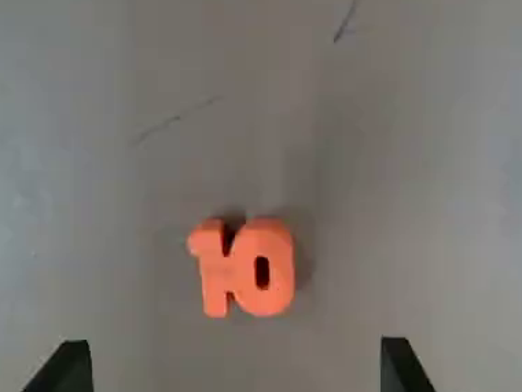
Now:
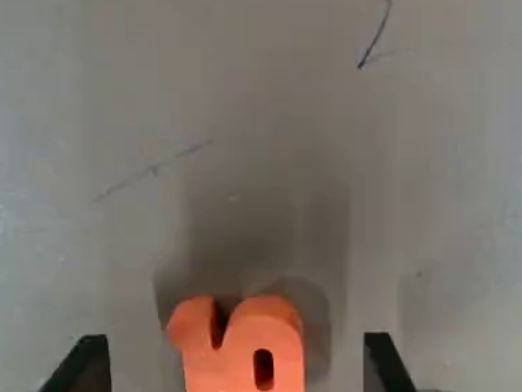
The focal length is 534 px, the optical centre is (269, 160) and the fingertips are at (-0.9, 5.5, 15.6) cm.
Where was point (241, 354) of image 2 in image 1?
[245, 260]
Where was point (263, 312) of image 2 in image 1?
[261, 229]
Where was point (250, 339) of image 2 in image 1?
[252, 249]
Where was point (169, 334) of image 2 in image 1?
[189, 244]
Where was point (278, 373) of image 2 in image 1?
[273, 275]
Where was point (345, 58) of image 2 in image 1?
[324, 33]
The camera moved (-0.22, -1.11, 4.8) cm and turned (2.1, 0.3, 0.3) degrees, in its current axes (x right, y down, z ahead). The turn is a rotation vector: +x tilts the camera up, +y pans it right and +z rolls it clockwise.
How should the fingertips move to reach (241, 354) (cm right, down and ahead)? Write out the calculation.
Match in image 1: (245, 260)
Lens distortion: small
With the camera's turn undone = (245, 260) rotated by (-2.1, -0.3, -0.3) degrees = (243, 281)
Shift in y = 281 - 354 = -73 px
Pixels from centre = 281 - 160 = 121 px
Depth = (focal length × move down - pixels from centre × move ahead) / shift = (534 × (-1.11) - 121 × 4.8) / (-73) = (-592.74 - 580.8) / (-73) = -1173.54 / (-73) = 16.1 cm
Right of the camera = (x - centre x) × depth / focal length = (241 - 269) × 16.1 / 534 = -0.8 cm
Down from the camera = (y - centre y) × depth / focal length = (354 - 160) × 16.1 / 534 = 5.8 cm
From the fingertips = (right, down, depth) - fingertips = (-0.8, 5.8, 16.1) - (-0.9, 5.5, 15.6) = (0.1, 0.3, 0.5) cm
Between the fingers? yes
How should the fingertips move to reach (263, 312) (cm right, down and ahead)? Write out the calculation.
Match in image 1: (261, 229)
Lens distortion: small
With the camera's turn undone = (261, 229) rotated by (-2.1, -0.3, -0.3) degrees = (259, 249)
Shift in y = 249 - 312 = -63 px
Pixels from centre = 249 - 160 = 89 px
Depth = (focal length × move down - pixels from centre × move ahead) / shift = (534 × (-1.11) - 89 × 4.8) / (-63) = (-592.74 - 427.2) / (-63) = -1019.94 / (-63) = 16.2 cm
Right of the camera = (x - centre x) × depth / focal length = (263 - 269) × 16.2 / 534 = -0.2 cm
Down from the camera = (y - centre y) × depth / focal length = (312 - 160) × 16.2 / 534 = 4.6 cm
From the fingertips = (right, down, depth) - fingertips = (-0.2, 4.6, 16.2) - (-0.9, 5.5, 15.6) = (0.7, -0.9, 0.6) cm
Between the fingers? maybe
